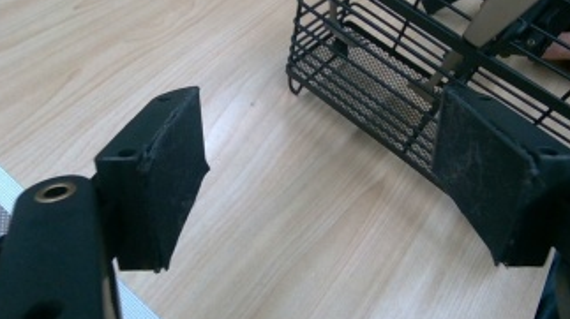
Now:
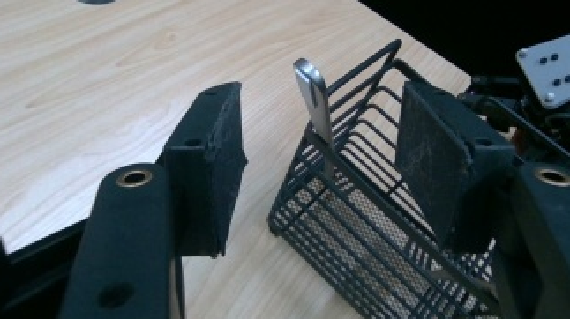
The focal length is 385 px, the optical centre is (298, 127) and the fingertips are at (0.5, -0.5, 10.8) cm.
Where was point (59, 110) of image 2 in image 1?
[101, 9]
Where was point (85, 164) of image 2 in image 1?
[128, 48]
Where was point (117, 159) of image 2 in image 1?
[154, 43]
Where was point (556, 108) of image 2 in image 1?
out of view
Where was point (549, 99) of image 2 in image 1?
out of view
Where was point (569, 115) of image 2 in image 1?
out of view
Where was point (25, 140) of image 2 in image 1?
[76, 32]
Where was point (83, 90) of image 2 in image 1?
out of view
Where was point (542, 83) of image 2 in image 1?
out of view
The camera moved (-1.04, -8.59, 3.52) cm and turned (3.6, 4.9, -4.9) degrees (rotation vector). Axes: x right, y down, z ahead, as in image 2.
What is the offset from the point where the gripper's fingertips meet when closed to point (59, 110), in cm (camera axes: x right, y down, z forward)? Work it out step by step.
In image 1: (101, 9)
Lens distortion: small
With the camera's turn undone = (101, 9) rotated by (-3.6, -4.9, 4.9) degrees = (72, 12)
Parallax in y = 12 - 110 = -98 px
Pixels from centre = 12 - 127 = -115 px
Depth = (focal length × move down - pixels from centre × move ahead) / parallax = (385 × (-8.59) - (-115) × 3.52) / (-98) = (-3307.15 - (-404.8)) / (-98) = -2902.35 / (-98) = 29.6 cm
Right of the camera ≈ -18.6 cm
Down from the camera ≈ -1.3 cm
Offset = (right, down, depth) - fingertips = (-18.6, -1.3, 29.6) - (0.5, -0.5, 10.8) = (-19.1, -0.8, 18.8) cm
Between the fingers? no
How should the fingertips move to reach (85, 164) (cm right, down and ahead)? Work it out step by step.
In image 1: (128, 48)
Lens distortion: small
With the camera's turn undone = (128, 48) rotated by (-3.6, -4.9, 4.9) degrees = (96, 54)
Parallax in y = 54 - 164 = -110 px
Pixels from centre = 54 - 127 = -73 px
Depth = (focal length × move down - pixels from centre × move ahead) / parallax = (385 × (-8.59) - (-73) × 3.52) / (-110) = (-3307.15 - (-256.96)) / (-110) = -3050.19 / (-110) = 27.7 cm
Right of the camera ≈ -15.5 cm
Down from the camera ≈ 2.7 cm
Offset = (right, down, depth) - fingertips = (-15.5, 2.7, 27.7) - (0.5, -0.5, 10.8) = (-16.0, 3.2, 16.9) cm
Between the fingers? no
